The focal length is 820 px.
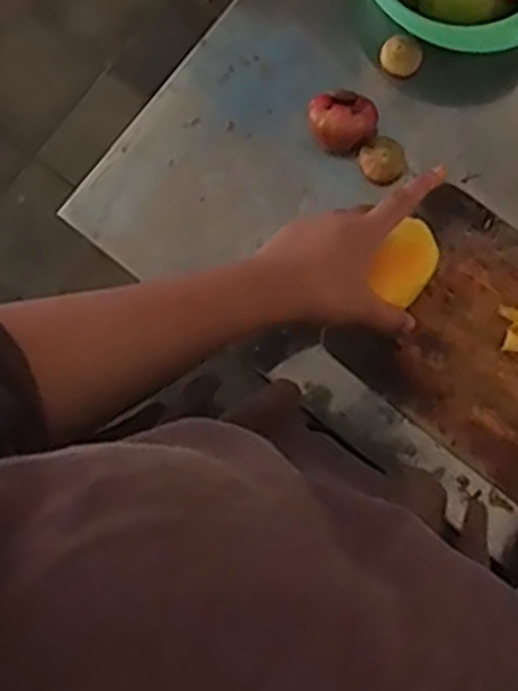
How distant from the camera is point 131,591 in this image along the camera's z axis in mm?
250

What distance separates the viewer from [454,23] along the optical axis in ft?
1.974

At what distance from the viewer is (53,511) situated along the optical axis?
27.2cm

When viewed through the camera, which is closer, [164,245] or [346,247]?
[346,247]

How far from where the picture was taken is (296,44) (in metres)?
0.693

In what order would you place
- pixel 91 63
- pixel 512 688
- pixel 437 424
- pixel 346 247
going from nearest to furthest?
pixel 512 688, pixel 346 247, pixel 437 424, pixel 91 63

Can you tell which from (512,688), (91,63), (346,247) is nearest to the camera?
(512,688)

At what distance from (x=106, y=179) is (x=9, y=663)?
538 mm

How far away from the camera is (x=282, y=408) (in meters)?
0.510

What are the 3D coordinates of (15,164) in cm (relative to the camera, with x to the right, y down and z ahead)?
(-46.0, -34.8, 159.7)

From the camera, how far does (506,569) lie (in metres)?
0.703

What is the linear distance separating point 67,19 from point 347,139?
1098 mm

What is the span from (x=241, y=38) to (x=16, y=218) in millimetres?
916

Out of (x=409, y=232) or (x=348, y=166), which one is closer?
(x=409, y=232)

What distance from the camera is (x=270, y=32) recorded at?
2.286 feet

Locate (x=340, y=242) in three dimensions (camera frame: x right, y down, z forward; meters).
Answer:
(0.057, -0.071, 0.569)

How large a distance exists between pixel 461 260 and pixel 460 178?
0.073 meters

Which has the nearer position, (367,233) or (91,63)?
(367,233)

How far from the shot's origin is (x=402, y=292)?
1.970ft

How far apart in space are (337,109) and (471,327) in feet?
0.667

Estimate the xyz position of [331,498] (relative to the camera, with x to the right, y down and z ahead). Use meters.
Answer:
(0.031, 0.061, 0.357)

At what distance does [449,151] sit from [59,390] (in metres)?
0.388

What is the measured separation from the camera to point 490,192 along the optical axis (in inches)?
26.09
